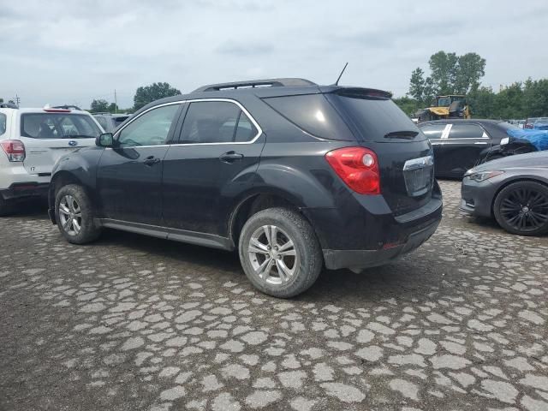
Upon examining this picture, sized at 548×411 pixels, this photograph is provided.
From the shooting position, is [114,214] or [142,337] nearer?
[142,337]

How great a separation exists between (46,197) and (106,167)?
2.88 m

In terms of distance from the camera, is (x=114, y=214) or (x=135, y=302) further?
(x=114, y=214)

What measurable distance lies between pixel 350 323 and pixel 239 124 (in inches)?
73.9

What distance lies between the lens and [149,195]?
4.58 metres

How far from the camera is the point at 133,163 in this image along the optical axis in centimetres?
473

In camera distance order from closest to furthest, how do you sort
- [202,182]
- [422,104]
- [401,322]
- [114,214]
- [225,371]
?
[225,371], [401,322], [202,182], [114,214], [422,104]

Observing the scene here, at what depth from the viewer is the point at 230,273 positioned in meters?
4.45

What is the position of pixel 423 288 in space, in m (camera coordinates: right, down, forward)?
(1.28, 0.71, 4.01)

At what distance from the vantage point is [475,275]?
4324 millimetres

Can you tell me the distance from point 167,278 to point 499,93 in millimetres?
67476

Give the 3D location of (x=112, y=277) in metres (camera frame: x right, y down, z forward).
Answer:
(-1.51, 0.68, 4.36)

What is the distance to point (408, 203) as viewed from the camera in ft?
12.2

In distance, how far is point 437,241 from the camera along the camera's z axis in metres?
5.56

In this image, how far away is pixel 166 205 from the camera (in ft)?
14.6

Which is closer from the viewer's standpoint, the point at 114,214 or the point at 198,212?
the point at 198,212

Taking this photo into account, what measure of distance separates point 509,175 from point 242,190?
3.83 meters

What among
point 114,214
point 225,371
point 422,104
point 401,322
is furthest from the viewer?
point 422,104

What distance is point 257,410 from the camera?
7.75 ft

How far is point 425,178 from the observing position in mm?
4082

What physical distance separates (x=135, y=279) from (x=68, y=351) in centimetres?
134

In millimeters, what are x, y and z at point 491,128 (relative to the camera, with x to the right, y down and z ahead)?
(4788, -1684, 10266)

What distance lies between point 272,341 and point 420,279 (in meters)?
1.77
